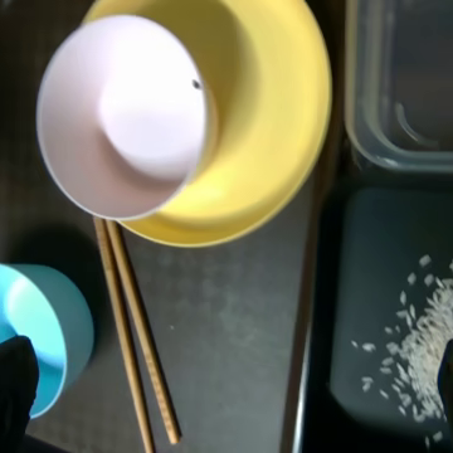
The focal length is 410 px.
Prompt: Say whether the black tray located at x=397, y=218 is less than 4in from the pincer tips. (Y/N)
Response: N

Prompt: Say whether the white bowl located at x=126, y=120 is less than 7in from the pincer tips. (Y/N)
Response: N

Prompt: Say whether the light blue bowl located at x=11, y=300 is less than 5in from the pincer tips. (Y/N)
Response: N

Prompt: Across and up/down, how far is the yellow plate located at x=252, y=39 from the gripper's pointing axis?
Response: right: 0.4in / up: 2.8in

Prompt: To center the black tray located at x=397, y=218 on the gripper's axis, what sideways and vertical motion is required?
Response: right: 3.8in / down: 1.0in

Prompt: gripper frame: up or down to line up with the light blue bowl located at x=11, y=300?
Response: down

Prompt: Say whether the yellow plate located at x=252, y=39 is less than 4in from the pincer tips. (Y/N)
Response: N

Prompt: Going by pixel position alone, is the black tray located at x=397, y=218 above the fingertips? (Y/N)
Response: Y

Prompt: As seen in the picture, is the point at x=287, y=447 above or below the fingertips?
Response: below

